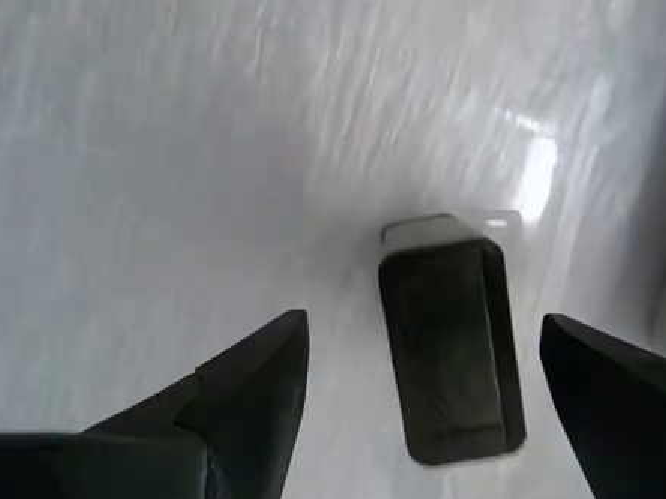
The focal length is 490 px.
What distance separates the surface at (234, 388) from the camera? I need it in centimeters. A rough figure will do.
7 cm
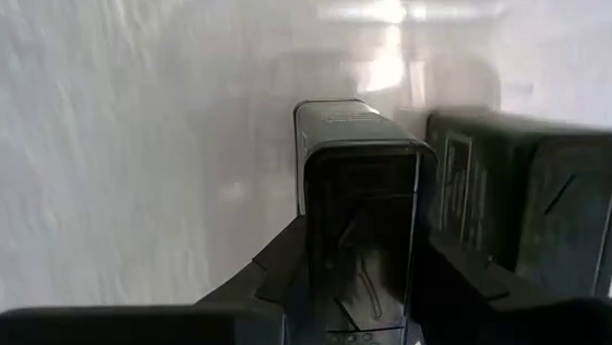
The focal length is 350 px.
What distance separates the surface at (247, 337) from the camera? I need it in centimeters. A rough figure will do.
5 cm
